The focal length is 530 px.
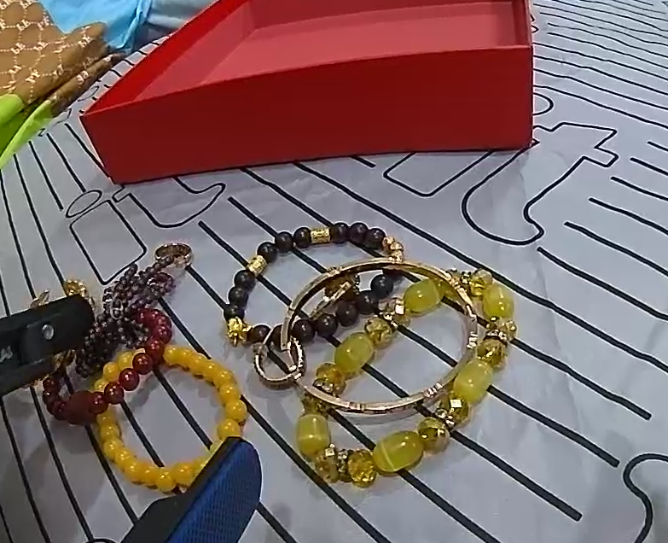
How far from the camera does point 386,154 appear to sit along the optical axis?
247 millimetres

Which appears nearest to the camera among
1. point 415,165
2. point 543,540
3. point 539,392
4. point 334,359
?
point 543,540

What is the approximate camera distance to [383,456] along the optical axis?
0.138 meters

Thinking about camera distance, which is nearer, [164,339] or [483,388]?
[483,388]

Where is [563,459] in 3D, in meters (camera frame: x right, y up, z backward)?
(0.060, -0.051, -0.127)

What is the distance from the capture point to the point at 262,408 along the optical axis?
16.8 centimetres

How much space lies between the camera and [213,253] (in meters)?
0.229

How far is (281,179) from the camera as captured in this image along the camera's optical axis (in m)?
0.256

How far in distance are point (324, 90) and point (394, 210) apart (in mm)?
65

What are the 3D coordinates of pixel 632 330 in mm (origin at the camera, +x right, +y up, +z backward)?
(94, -19, -148)

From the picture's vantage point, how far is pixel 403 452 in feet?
0.452

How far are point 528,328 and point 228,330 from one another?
10.5 centimetres

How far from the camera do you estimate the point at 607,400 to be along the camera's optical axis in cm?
13.4

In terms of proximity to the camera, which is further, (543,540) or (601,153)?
(601,153)

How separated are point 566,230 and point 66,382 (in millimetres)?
213

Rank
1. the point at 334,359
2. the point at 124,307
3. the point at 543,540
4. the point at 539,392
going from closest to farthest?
the point at 543,540, the point at 539,392, the point at 334,359, the point at 124,307

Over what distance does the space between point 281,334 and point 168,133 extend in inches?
5.99

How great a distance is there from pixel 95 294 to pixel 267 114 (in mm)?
116

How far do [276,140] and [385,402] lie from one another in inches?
5.95

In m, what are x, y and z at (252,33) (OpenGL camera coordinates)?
(-0.084, 0.211, -0.442)

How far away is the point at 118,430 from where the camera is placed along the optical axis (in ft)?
0.572

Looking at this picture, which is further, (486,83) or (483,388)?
(486,83)

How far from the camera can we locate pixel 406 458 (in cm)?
13.8
